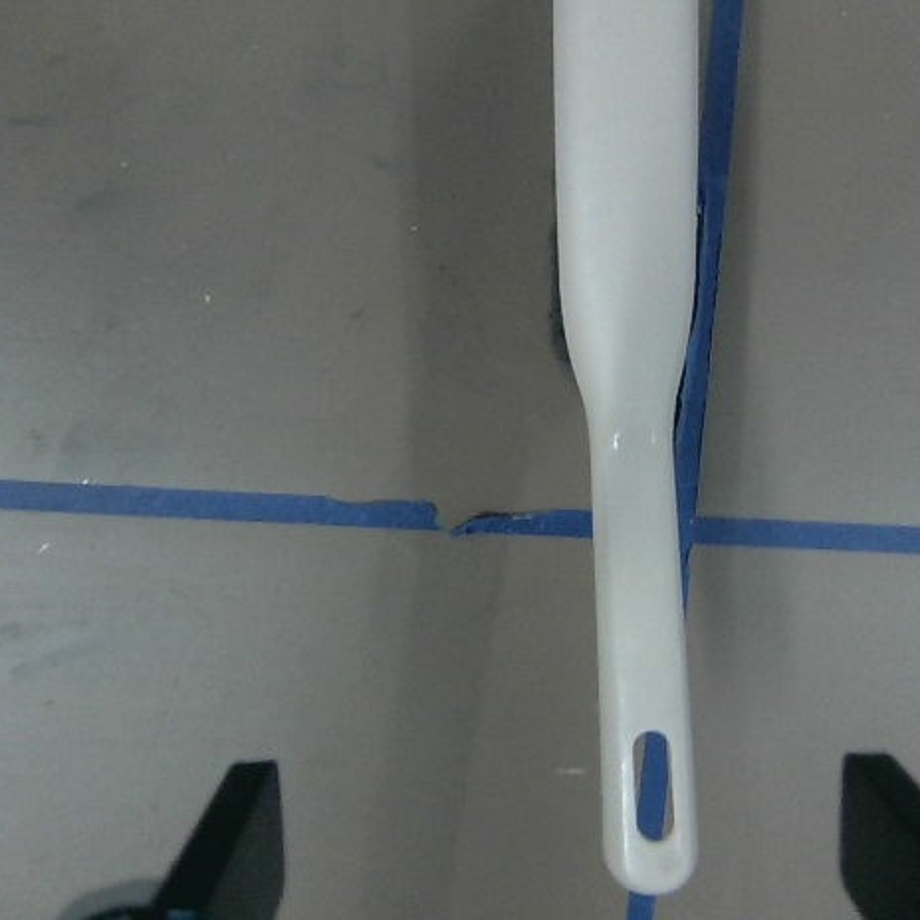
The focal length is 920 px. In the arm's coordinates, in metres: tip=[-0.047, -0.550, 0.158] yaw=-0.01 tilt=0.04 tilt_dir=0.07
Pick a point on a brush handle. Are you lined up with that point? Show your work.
Brush handle: pixel (627, 22)
Going straight down, the gripper lands at: (505, 574)
Gap right in the picture ~ 0.031 m
Gap up in the picture ~ 0.160 m
Picture right, in the arm's axes = (cos(yaw), sin(yaw)) = (cos(-0.01), sin(-0.01)) = (1.000, -0.010)
Picture up, in the arm's axes = (-sin(yaw), cos(yaw)) = (0.010, 1.000)
Move = gap right * picture right + gap up * picture up = 0.031 * (1.000, -0.010) + 0.160 * (0.010, 1.000) = (0.033, 0.160) m
Target = tip + move = (-0.047, -0.550) + (0.033, 0.160) = (-0.014, -0.390) m
Distance to move = sqrt(0.033**2 + 0.160**2) = 0.163 m
Lined up (within 0.02 m)? 0.163 >= 0.02, so no
